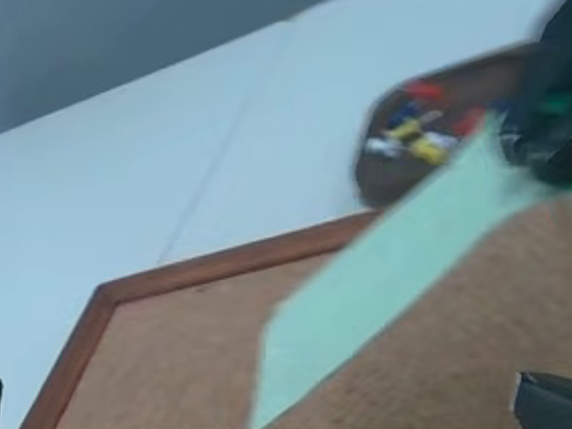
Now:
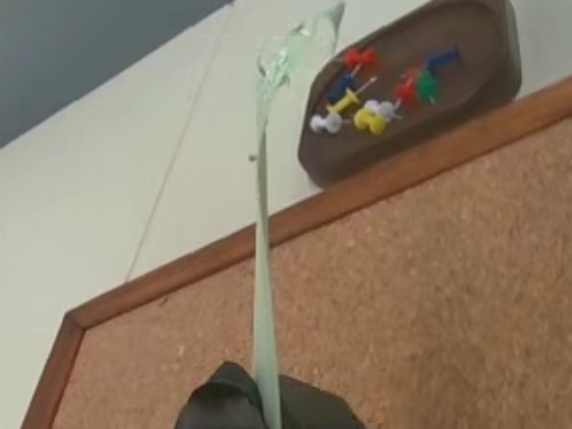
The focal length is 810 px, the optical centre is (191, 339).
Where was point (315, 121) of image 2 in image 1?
[373, 143]
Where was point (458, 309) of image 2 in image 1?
[505, 337]
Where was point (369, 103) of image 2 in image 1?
[430, 134]
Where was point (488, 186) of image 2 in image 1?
[544, 229]
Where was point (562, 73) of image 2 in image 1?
out of view
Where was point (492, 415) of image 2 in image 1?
out of view
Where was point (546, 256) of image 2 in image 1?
out of view
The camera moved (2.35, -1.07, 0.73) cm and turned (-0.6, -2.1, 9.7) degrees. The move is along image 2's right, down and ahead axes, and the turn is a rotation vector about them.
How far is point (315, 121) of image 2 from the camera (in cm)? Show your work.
In image 1: (373, 143)
Lens distortion: small
With the camera's turn undone = (373, 143) rotated by (0.6, 2.1, -9.7) degrees = (368, 102)
Shift in x = 368 - 315 = 53 px
Pixels from centre = 368 - 191 = 177 px
Depth = (focal length * move right - pixels from centre * move ahead) / shift = (810 * 2.35 - 177 * 0.73) / 53 = (1903.5 - 129.21) / 53 = 1774.29 / 53 = 33.5 cm
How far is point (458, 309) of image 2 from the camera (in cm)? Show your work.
In image 1: (505, 337)
Lens distortion: small
With the camera's turn undone = (505, 337) rotated by (0.6, 2.1, -9.7) degrees = (534, 272)
Shift in x = 534 - 458 = 76 px
Pixels from centre = 534 - 191 = 343 px
Depth = (focal length * move right - pixels from centre * move ahead) / shift = (810 * 2.35 - 343 * 0.73) / 76 = (1903.5 - 250.39) / 76 = 1653.11 / 76 = 21.8 cm
